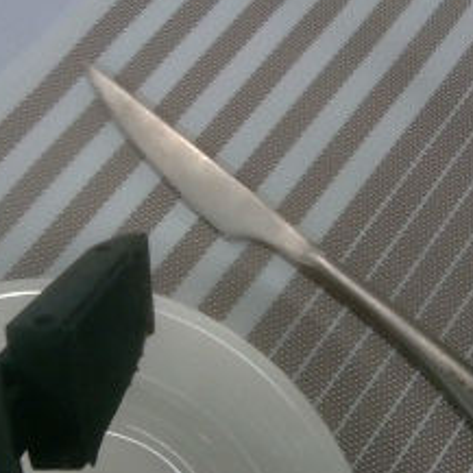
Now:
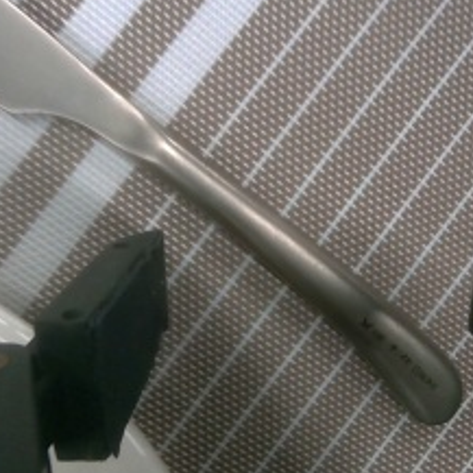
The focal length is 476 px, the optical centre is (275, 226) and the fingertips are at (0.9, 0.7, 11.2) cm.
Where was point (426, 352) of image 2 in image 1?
out of view
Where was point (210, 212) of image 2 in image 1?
[345, 298]
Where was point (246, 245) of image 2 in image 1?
[368, 321]
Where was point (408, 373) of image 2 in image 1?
out of view
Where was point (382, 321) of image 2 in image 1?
[462, 373]
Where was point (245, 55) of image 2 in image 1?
[363, 203]
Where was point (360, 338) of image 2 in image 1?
[448, 385]
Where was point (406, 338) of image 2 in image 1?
out of view
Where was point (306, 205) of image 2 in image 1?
[405, 295]
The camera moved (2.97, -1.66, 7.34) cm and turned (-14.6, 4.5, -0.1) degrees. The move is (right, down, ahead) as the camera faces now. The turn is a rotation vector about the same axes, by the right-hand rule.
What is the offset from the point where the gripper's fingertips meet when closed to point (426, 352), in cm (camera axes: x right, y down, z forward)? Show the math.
Same point in image 1: out of view, so can't triangulate
Estimated depth ≈ 12.7 cm
Right of the camera = (x - centre x) × depth / focal length = (426 - 275) × 12.7 / 476 = 4.0 cm
Down from the camera = (y - centre y) × depth / focal length = (352 - 226) × 12.7 / 476 = 3.4 cm
Offset = (right, down, depth) - fingertips = (4.0, 3.4, 12.7) - (0.9, 0.7, 11.2) = (3.1, 2.7, 1.5) cm
Between the fingers? no
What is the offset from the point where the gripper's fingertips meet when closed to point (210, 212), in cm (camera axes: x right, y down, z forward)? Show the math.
Same point in image 1: (345, 298)
Lens distortion: small
Without the rotation = (345, 298) rotated by (14.6, -4.5, 0.1) degrees = (307, 176)
Disparity in x = 307 - 210 = 97 px
Pixels from centre = 307 - 275 = 32 px
Depth = (focal length × move right - pixels from centre × move ahead) / disparity = (476 × 2.97 - 32 × 7.34) / 97 = (1413.72 - 234.88) / 97 = 1178.84 / 97 = 12.2 cm
Right of the camera = (x - centre x) × depth / focal length = (210 - 275) × 12.2 / 476 = -1.7 cm
Down from the camera = (y - centre y) × depth / focal length = (212 - 226) × 12.2 / 476 = -0.4 cm
Offset = (right, down, depth) - fingertips = (-1.7, -0.4, 12.2) - (0.9, 0.7, 11.2) = (-2.6, -1.1, 1.0) cm
Between the fingers? maybe
